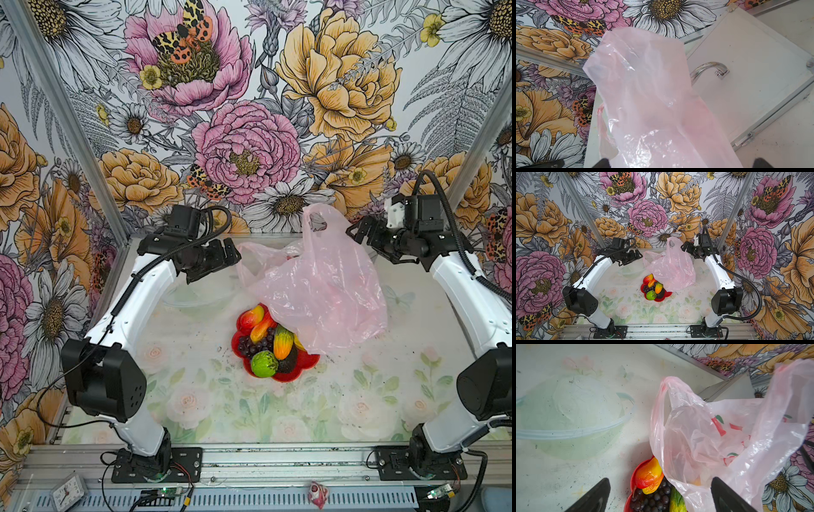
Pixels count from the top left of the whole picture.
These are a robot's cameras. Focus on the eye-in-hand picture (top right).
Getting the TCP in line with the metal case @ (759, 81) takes 10cm right and 0cm up.
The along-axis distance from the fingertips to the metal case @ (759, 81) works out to 11cm.
